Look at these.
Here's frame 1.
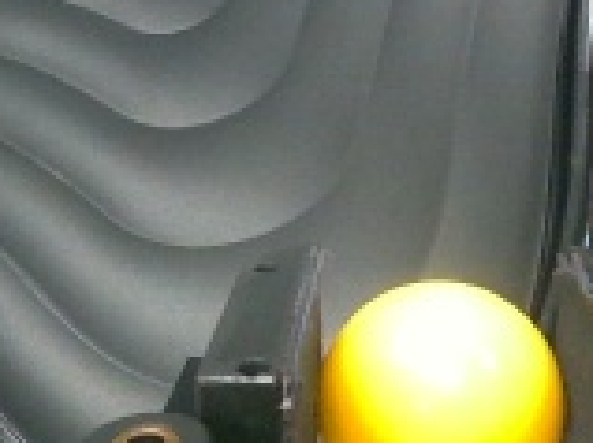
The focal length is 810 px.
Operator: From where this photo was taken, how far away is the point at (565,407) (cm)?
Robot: 9.2 cm
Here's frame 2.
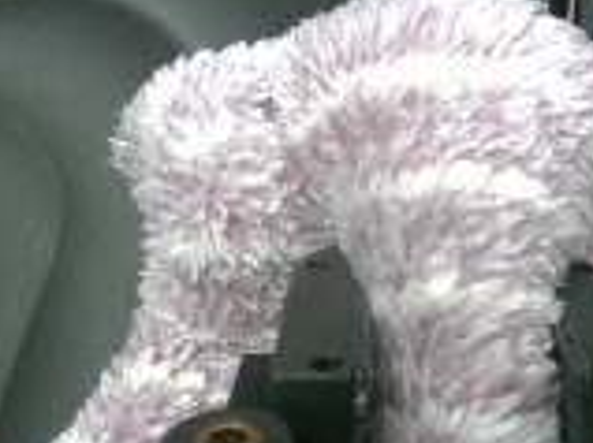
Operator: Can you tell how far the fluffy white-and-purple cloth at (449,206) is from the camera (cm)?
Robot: 9.5 cm
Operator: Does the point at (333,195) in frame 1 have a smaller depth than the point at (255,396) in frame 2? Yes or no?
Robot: no
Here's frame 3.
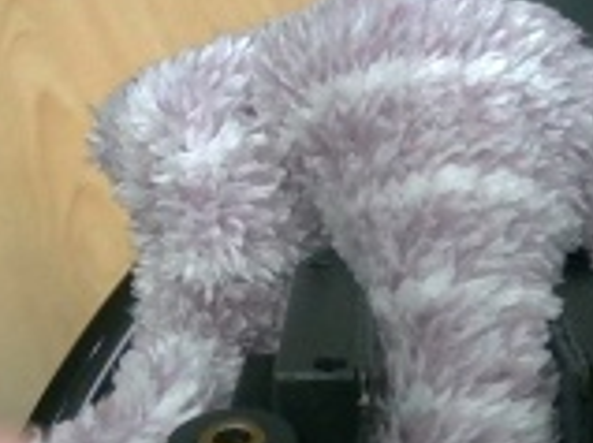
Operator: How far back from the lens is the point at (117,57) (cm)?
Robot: 35.8 cm
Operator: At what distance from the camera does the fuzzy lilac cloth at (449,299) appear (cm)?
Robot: 8.8 cm
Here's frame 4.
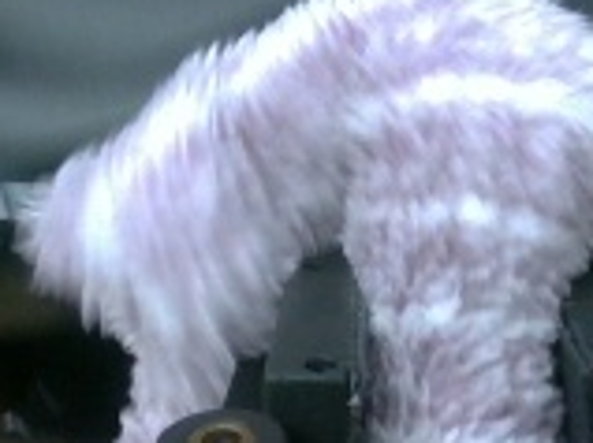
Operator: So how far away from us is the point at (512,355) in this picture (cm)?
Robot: 8.4 cm
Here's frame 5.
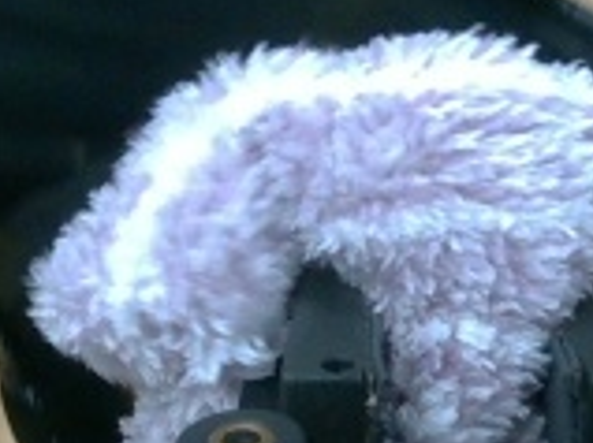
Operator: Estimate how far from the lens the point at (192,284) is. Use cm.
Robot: 9.5 cm
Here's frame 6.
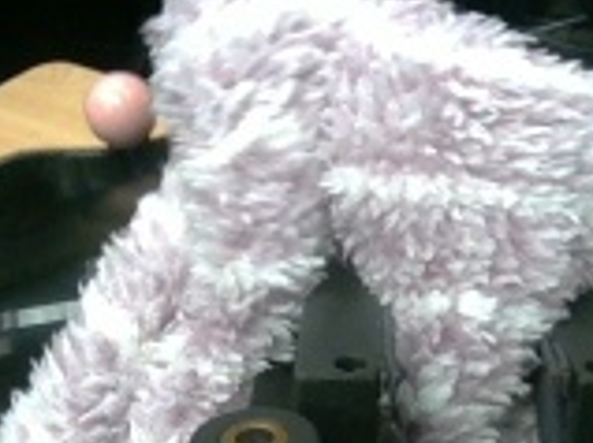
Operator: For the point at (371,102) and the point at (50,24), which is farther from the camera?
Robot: the point at (50,24)
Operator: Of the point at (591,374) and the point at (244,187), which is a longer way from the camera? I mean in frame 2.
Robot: the point at (244,187)
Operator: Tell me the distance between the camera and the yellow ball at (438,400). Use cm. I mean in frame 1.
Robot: 8.6 cm
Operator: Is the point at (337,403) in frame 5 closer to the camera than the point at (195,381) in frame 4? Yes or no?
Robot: yes
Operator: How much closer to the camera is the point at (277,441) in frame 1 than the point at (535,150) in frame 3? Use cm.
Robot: 2.1 cm
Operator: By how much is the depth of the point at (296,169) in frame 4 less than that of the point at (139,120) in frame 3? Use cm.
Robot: 3.0 cm
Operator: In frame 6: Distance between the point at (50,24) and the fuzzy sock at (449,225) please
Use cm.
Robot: 152.8 cm
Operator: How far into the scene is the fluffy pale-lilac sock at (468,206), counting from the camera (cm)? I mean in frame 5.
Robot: 9.2 cm
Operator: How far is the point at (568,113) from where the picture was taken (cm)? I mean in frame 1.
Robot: 15.7 cm
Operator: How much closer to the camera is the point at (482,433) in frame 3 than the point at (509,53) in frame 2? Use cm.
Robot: 3.1 cm
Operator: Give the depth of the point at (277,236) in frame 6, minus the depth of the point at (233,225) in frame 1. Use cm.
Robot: -6.2 cm
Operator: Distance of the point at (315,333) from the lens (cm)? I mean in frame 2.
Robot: 8.5 cm
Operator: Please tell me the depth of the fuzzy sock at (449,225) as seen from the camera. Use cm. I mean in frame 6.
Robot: 9.1 cm
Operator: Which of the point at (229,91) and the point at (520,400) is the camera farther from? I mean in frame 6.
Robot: the point at (229,91)
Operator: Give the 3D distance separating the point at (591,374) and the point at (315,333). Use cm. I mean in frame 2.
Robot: 2.8 cm
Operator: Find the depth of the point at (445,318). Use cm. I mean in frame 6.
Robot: 8.9 cm
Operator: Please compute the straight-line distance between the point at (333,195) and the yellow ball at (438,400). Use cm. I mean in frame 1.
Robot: 8.2 cm
